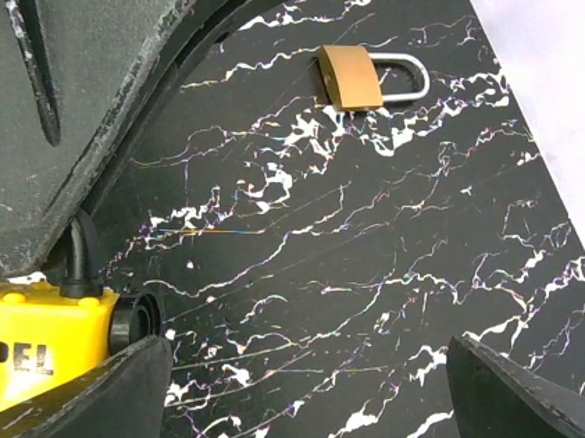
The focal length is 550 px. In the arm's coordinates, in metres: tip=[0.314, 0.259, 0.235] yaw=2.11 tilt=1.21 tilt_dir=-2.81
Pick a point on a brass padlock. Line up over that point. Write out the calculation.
Brass padlock: pixel (352, 82)
Spot straight below the gripper: (139, 393)
Offset right in the picture ≈ 0.147 m
Offset up in the picture ≈ 0.256 m
Picture right, in the arm's axes = (cos(yaw), sin(yaw)) = (cos(2.11), sin(2.11)) = (-0.513, 0.858)
Picture up, in the arm's axes = (-sin(yaw), cos(yaw)) = (-0.858, -0.513)
Move = offset right · picture right + offset up · picture up = 0.147 · (-0.513, 0.858) + 0.256 · (-0.858, -0.513) = (-0.295, -0.005) m
New position = tip + move = (0.314, 0.259) + (-0.295, -0.005) = (0.019, 0.254) m
Length of the move = √((-0.295)² + (-0.005)²) = 0.295 m
Lined up to begin with (within 0.02 m)? 0.295 ≥ 0.02, so no
